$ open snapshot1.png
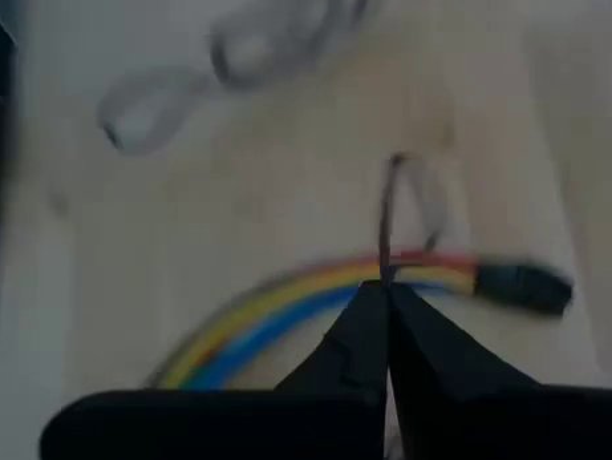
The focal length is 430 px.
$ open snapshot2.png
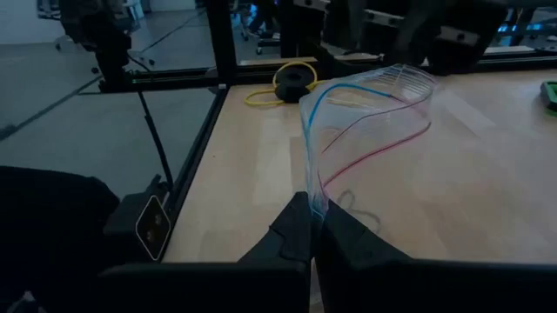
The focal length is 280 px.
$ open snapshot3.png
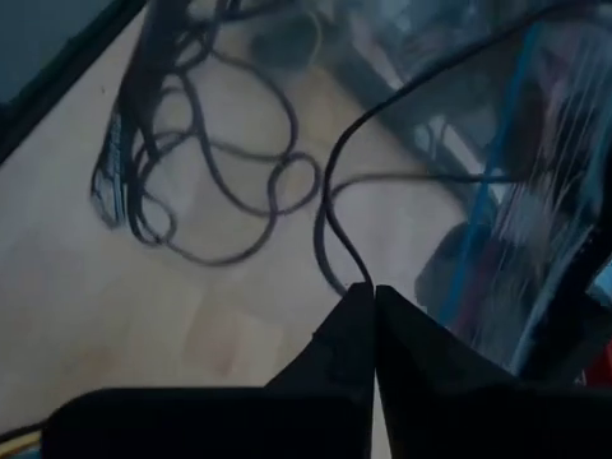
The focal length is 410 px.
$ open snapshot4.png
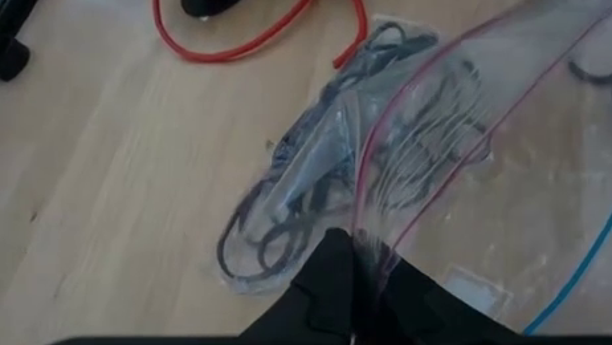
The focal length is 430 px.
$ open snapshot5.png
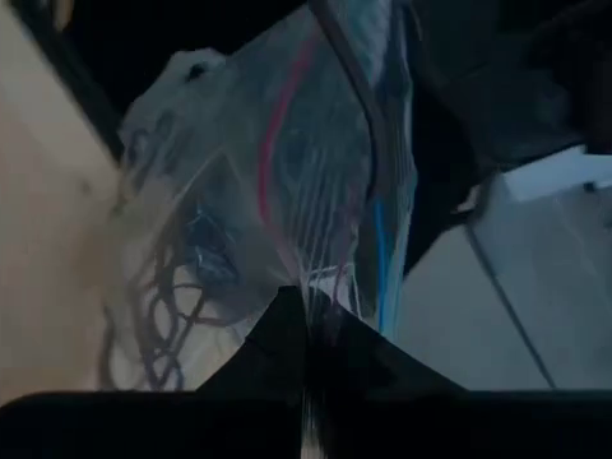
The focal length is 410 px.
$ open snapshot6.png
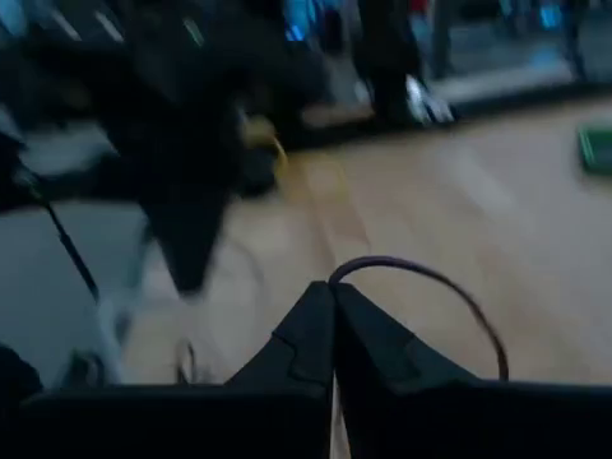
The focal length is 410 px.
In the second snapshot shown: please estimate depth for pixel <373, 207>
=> 286 millimeters
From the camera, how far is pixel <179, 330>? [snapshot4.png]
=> 203 millimeters
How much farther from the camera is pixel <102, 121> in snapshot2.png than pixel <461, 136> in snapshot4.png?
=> 1917 millimeters
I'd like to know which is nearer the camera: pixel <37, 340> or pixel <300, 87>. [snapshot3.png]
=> pixel <37, 340>
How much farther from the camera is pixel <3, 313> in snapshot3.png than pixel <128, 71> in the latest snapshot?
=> 63 millimeters
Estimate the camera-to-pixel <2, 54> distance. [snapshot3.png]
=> 303 millimeters
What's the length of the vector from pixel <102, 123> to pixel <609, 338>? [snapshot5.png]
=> 3611 millimeters
